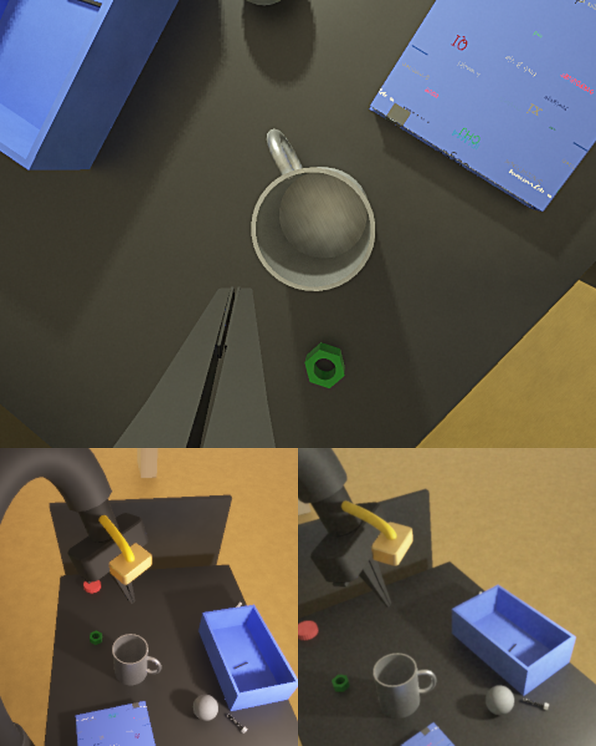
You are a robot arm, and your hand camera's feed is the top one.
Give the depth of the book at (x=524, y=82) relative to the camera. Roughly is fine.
34 cm from the camera.
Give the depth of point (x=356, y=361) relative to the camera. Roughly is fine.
41 cm from the camera.
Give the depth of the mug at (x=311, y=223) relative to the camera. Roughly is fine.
39 cm from the camera.
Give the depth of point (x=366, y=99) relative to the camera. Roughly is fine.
38 cm from the camera.
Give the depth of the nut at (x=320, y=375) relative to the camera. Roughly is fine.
41 cm from the camera.
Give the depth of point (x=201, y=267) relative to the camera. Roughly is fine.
42 cm from the camera.
